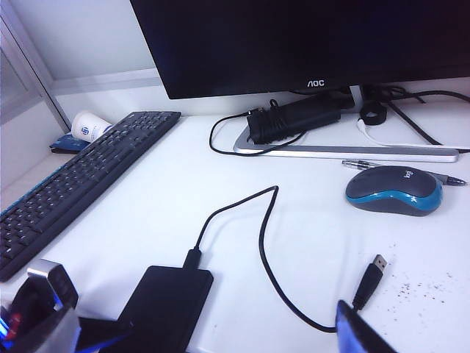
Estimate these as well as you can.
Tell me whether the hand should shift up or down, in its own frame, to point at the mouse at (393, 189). Move down.
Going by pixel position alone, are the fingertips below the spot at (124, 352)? No.
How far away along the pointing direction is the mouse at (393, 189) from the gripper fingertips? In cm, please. The mouse at (393, 189): 23.1 centimetres.
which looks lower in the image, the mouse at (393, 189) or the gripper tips The gripper tips are lower in the image.
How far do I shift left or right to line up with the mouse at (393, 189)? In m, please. It's 0.165 metres to the right.
